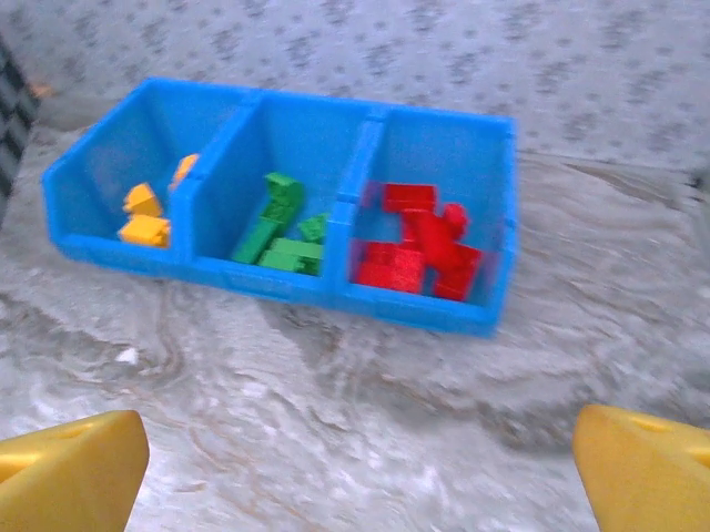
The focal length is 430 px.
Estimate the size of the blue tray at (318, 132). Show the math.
Real size ≈ 45.0 cm
Edge pixels: (46, 171), (516, 230)
Size in the image = sqrt((516 - 46)^2 + (230 - 171)^2) = 474 px
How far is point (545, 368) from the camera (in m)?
0.410
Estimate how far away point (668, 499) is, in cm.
6.7
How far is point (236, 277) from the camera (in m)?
0.422
